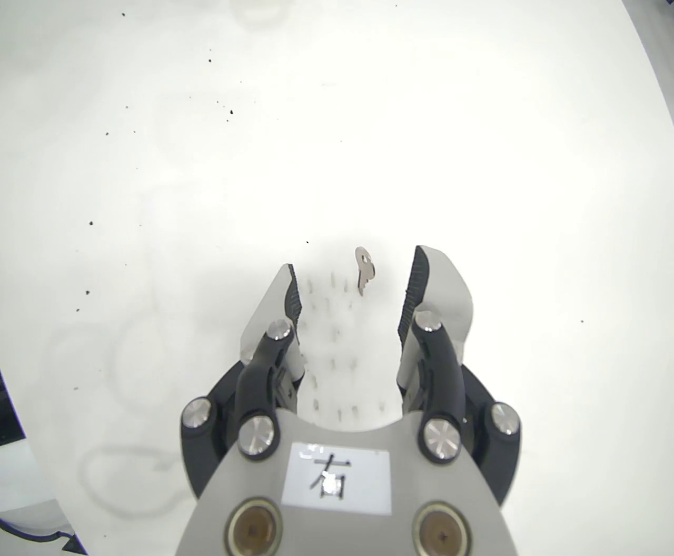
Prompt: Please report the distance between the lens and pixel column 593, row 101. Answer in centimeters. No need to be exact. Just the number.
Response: 19

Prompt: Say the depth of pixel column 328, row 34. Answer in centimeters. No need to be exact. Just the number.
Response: 16

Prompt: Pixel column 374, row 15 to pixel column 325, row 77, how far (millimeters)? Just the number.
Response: 63

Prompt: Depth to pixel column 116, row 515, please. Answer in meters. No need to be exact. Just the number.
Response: 0.14

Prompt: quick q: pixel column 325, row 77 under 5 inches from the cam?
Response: No.

